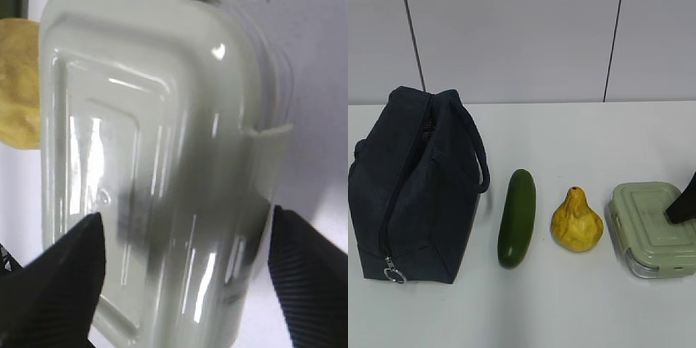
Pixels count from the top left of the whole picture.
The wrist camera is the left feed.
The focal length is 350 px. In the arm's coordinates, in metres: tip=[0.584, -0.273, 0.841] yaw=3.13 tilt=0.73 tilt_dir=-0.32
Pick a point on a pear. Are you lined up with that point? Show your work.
Pear: at (1, 80)
Spot straight below the gripper: (260, 197)
Error right in the picture ≈ -0.124 m
Error up in the picture ≈ 0.051 m
Picture right, in the arm's axes = (cos(yaw), sin(yaw)) = (cos(3.13), sin(3.13)) = (-1.000, 0.012)
Picture up, in the arm's axes = (-sin(yaw), cos(yaw)) = (-0.012, -1.000)
Move = error right × picture right + error up × picture up = -0.124 × (-1.000, 0.012) + 0.051 × (-0.012, -1.000) = (0.123, -0.052) m
Goal = tip + move = (0.584, -0.273) + (0.123, -0.052) = (0.707, -0.325) m
Distance to move = √(0.123² + (-0.052)²) = 0.134 m
Lined up (within 0.02 m)? 0.134 ≥ 0.02, so no
